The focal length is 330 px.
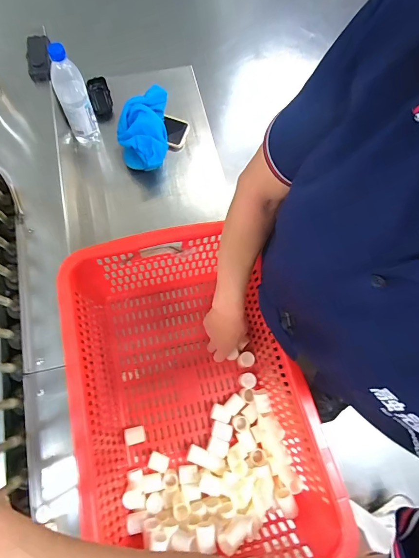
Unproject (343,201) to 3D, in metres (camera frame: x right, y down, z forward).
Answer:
(0.094, -0.056, 0.238)

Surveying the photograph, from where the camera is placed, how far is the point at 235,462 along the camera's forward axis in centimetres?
60.2

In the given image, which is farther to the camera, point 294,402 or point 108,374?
point 108,374

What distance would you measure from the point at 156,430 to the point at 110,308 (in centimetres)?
25.6

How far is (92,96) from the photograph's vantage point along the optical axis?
826mm

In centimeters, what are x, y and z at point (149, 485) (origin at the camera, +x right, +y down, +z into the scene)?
(-10.9, 36.3, 59.4)

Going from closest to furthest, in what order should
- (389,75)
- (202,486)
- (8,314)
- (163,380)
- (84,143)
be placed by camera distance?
(389,75) < (8,314) < (202,486) < (163,380) < (84,143)

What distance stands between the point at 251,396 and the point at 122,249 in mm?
382

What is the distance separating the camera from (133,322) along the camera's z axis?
2.305 feet

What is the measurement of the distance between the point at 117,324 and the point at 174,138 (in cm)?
47.8

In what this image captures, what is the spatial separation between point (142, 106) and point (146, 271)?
0.387 metres

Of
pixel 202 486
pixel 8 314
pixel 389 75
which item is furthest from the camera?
pixel 202 486

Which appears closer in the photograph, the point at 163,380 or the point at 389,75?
the point at 389,75

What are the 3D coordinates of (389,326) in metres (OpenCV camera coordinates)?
(0.119, 0.031, 0.231)

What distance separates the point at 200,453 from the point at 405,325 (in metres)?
0.517

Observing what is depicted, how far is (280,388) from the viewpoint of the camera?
1.875 ft

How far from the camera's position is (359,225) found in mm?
234

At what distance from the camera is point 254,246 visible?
0.489 m

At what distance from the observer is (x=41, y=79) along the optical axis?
0.634 meters

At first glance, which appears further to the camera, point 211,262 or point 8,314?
point 211,262

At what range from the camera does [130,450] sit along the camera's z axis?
2.038 feet

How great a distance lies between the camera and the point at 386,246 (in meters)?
0.222

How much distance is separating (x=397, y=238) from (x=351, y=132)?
8.2 centimetres
